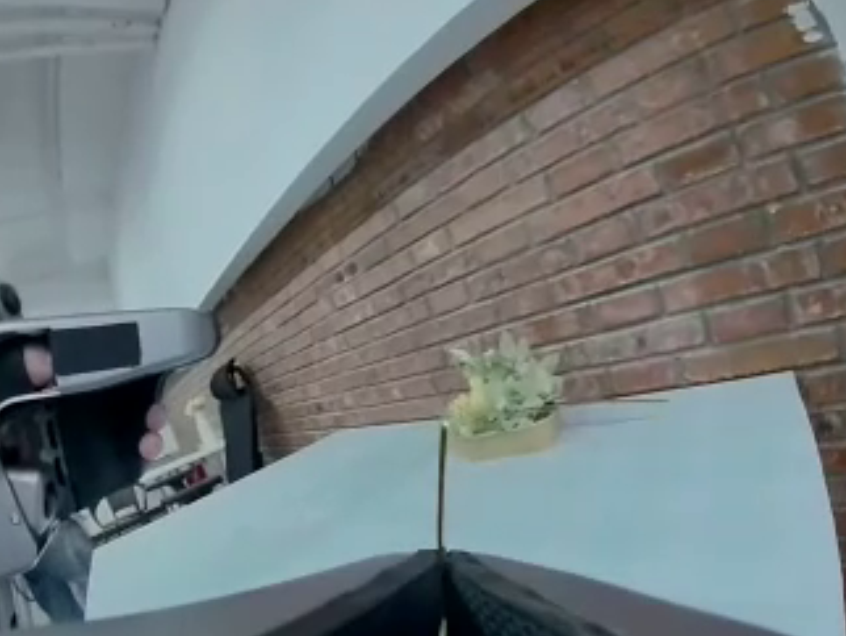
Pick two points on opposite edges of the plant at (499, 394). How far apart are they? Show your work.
Real size: about 13.0 cm
Edges: (487, 351), (510, 429)
Size in the image = sqrt((510 - 487)^2 + (429 - 351)^2) = 81 px
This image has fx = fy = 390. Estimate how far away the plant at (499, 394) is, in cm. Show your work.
Distance = focal length * real size / size in the image = 390 * 13.0 / 81 = 62.6 cm
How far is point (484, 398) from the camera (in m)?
0.615
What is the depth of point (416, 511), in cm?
50.4
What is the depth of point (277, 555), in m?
0.482
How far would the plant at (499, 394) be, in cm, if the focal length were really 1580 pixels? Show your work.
Distance = focal length * real size / size in the image = 1580 * 13.0 / 81 = 253.6 cm
